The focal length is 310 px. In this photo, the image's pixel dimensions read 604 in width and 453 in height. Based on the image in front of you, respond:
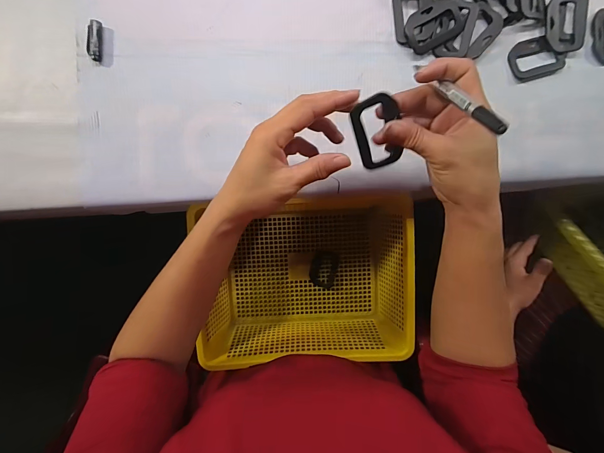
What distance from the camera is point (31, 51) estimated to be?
0.337 m

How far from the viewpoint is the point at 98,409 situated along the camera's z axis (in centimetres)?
26.9

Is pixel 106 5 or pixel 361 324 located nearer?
pixel 106 5

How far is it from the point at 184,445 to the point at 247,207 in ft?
0.594

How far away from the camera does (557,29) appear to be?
350 mm

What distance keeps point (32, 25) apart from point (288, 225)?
38.8 cm

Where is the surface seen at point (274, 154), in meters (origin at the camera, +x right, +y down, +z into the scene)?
(-0.022, -0.058, 0.247)

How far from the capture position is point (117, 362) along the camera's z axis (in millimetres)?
304

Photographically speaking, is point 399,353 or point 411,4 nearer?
point 411,4

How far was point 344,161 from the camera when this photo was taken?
0.251 metres

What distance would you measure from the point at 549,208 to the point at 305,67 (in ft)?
1.457

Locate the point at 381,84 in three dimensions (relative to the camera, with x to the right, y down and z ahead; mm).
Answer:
(89, -159, 346)

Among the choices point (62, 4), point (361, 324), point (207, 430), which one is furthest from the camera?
point (361, 324)

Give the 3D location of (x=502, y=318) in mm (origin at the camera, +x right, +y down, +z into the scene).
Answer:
(190, 87, 294)

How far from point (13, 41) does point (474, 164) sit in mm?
483

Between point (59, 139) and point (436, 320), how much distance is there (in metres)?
0.458

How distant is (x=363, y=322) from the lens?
510 mm

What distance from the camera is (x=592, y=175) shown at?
1.156 feet

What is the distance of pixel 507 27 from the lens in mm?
356

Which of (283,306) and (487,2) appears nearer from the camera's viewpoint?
(487,2)

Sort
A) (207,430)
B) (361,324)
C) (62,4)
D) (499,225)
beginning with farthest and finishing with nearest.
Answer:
(361,324)
(62,4)
(499,225)
(207,430)

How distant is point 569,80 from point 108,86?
521 millimetres

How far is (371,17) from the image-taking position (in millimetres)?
350
